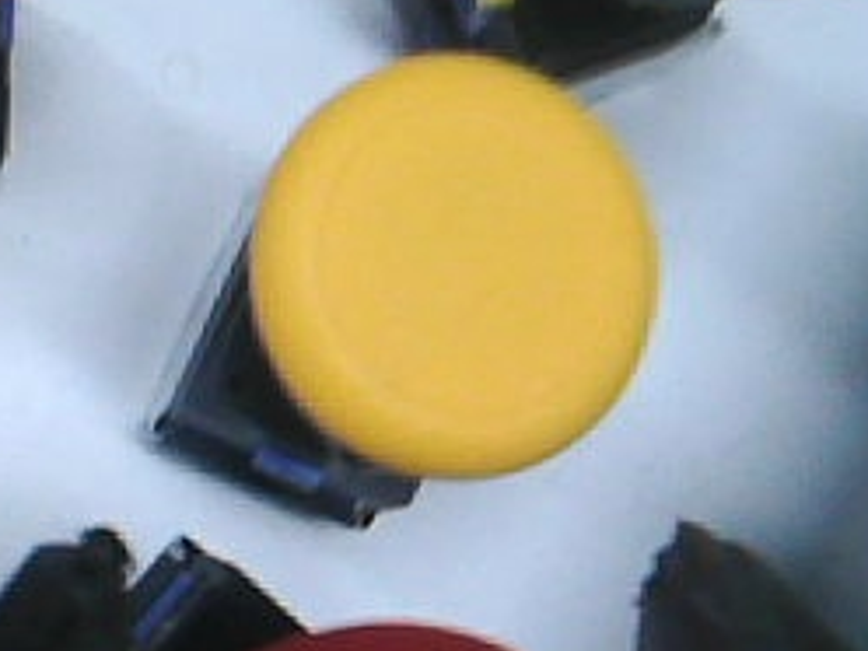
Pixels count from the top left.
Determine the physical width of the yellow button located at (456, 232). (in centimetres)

3.7 cm

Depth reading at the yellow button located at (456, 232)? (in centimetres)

15.4 cm

